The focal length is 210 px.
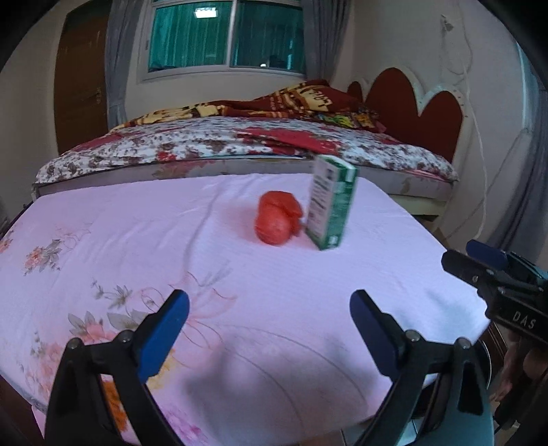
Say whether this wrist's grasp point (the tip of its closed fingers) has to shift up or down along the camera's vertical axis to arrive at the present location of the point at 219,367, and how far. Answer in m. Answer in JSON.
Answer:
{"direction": "down", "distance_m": 0.089}

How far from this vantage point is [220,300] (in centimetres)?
22.6

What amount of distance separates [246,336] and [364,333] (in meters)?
0.134

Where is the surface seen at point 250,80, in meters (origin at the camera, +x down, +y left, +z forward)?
(-1.425, 0.162, 1.574)

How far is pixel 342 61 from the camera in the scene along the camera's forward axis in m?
1.499

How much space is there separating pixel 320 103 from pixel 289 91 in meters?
0.453

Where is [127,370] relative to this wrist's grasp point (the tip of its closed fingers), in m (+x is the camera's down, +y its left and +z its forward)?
(0.011, 0.046, -0.084)

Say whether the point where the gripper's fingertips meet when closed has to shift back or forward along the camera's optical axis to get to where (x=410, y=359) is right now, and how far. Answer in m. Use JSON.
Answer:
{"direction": "back", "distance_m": 0.077}

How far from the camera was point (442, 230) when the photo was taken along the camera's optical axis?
2.992 feet

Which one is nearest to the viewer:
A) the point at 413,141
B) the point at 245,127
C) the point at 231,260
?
the point at 231,260

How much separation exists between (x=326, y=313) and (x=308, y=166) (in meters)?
0.482

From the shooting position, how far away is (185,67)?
1392mm

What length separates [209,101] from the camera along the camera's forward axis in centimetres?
160.1

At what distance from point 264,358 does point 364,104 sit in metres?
1.957

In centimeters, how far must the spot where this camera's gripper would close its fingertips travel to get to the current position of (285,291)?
12.0

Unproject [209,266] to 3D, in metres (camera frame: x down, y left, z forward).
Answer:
(0.043, 0.077, 0.266)

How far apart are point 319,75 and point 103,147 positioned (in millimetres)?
1930

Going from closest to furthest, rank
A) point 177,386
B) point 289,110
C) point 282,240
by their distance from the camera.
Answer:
point 177,386 < point 282,240 < point 289,110

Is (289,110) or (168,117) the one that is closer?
(168,117)

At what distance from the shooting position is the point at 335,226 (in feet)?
0.948

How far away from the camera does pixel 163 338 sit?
7.8cm

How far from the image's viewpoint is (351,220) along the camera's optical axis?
38.6 centimetres

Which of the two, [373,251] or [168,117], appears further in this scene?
[168,117]

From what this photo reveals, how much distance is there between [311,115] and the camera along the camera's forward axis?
4.223 ft

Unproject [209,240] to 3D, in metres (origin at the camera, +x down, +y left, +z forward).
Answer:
(0.010, 0.089, 0.310)

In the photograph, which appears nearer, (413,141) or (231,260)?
(231,260)

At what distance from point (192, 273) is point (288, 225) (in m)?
0.152
